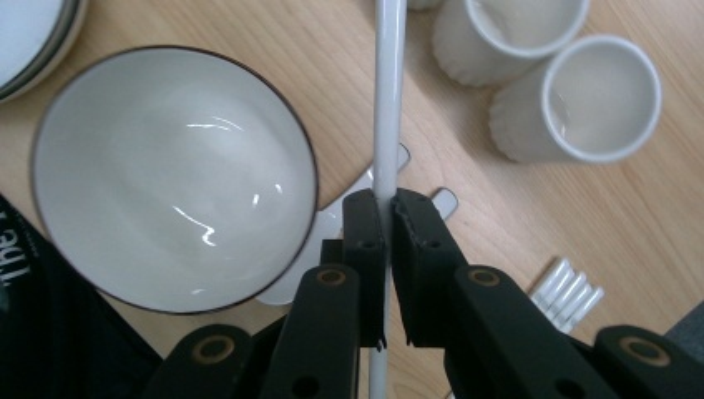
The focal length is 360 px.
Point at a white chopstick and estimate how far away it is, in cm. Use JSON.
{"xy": [387, 92], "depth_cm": 9.1}
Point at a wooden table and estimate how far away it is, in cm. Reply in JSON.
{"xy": [249, 32], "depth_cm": 23.6}
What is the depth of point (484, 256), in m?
0.252
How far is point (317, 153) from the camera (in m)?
0.243
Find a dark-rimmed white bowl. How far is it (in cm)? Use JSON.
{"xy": [171, 175], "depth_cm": 19.7}
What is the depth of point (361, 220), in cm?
9.1
